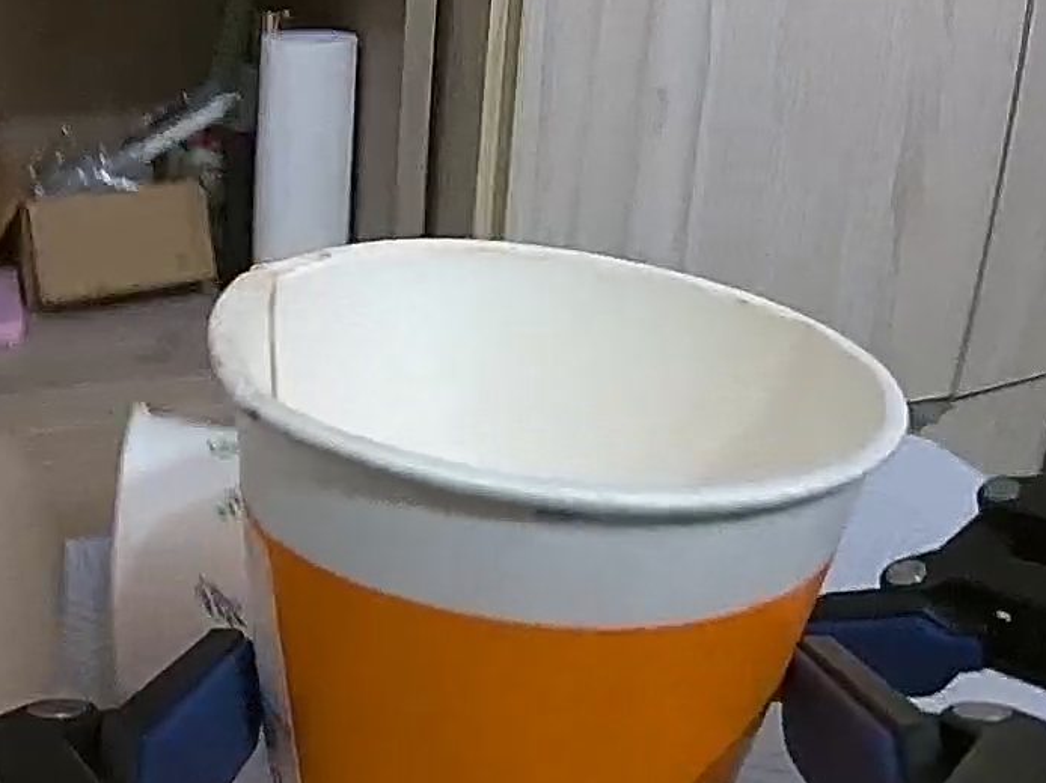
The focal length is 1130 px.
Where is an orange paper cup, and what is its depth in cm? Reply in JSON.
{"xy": [546, 499], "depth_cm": 9.5}
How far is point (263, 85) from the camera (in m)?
0.64
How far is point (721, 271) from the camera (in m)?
0.66
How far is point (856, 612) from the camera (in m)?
0.17
